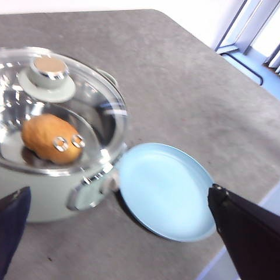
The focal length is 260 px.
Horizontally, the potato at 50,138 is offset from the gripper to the left.
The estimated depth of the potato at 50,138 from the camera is 36.7cm.
